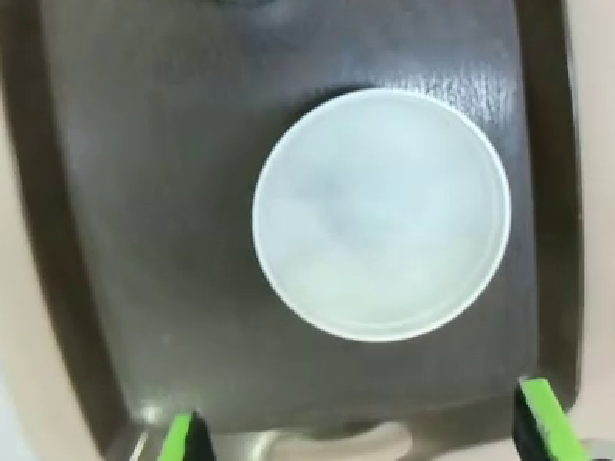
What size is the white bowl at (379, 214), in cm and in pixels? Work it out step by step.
Real span ≈ 11.3 cm
Edge pixels: (252, 215), (510, 215)
Apparent span = 510 - 252 = 258 px
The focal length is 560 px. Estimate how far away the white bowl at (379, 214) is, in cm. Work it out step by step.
Depth = focal length × real span / apparent span = 560 × 11.3 / 258 = 24.5 cm
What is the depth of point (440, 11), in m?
0.272
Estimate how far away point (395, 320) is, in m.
0.255
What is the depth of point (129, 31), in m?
0.265
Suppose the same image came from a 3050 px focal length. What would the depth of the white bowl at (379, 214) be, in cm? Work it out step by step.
Depth = focal length × real span / apparent span = 3050 × 11.3 / 258 = 133.6 cm
